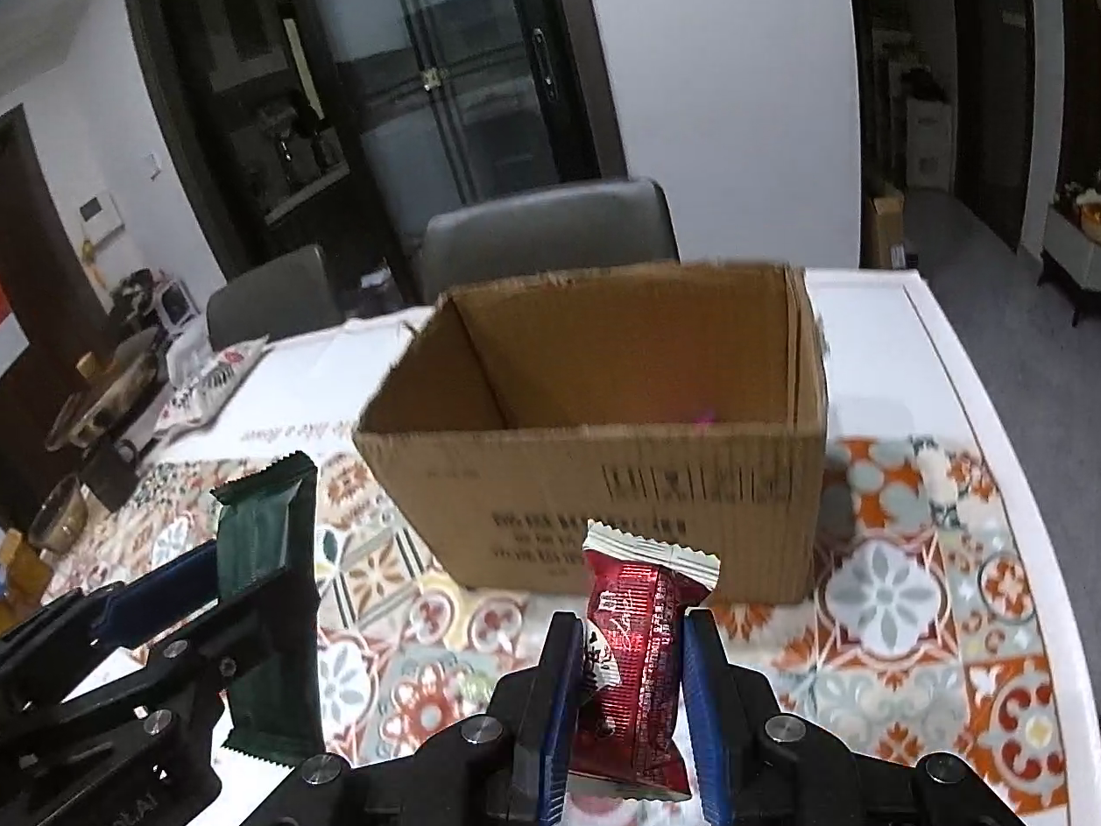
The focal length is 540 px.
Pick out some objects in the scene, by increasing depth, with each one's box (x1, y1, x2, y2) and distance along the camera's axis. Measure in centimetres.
1. brown cardboard box: [355, 264, 827, 603]; 38.7 cm
2. white plastic package: [155, 337, 267, 439]; 61.4 cm
3. gray chair: [419, 179, 680, 301]; 64.6 cm
4. gray chair: [206, 244, 344, 350]; 81.6 cm
5. brown cardboard box: [862, 183, 907, 270]; 125.3 cm

